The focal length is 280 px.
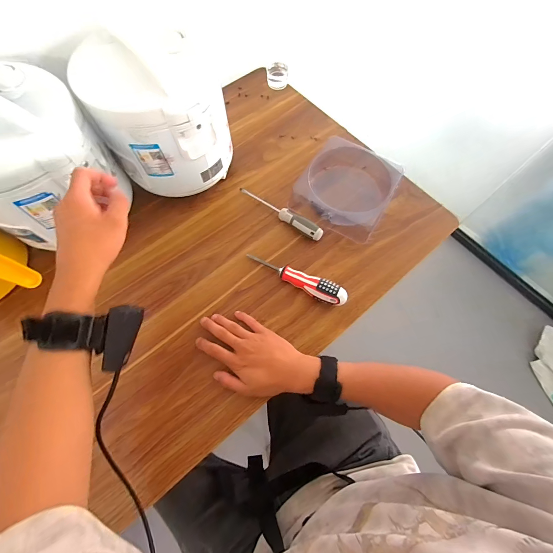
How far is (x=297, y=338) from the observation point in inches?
18.10

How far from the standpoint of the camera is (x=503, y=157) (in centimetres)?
113.2

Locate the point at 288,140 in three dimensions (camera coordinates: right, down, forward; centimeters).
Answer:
(2.7, -29.7, 60.9)

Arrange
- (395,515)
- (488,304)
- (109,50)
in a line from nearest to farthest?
(395,515) → (109,50) → (488,304)

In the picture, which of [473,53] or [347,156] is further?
[473,53]

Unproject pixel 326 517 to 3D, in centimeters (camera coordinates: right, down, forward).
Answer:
(6.7, 32.4, 37.5)

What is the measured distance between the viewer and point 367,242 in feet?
1.677

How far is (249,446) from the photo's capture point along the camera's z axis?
3.279 ft

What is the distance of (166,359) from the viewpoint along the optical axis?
1.491 feet

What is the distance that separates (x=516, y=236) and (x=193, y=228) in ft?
4.309

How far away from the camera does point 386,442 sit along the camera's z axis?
0.553m

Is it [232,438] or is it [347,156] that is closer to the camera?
[347,156]

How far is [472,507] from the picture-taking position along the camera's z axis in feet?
0.900

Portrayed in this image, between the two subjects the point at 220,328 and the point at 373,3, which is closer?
the point at 220,328

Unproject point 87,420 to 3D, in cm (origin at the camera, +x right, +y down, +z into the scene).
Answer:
(-19.3, 14.7, 28.5)

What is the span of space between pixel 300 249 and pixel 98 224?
0.319m

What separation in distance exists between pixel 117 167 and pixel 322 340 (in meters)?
0.452

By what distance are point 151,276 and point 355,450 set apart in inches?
19.81

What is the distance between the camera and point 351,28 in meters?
1.231

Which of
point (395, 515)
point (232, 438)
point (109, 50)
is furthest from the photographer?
point (232, 438)

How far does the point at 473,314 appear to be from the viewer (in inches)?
52.45

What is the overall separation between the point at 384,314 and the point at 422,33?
1.361 meters

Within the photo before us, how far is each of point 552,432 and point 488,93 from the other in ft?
4.209
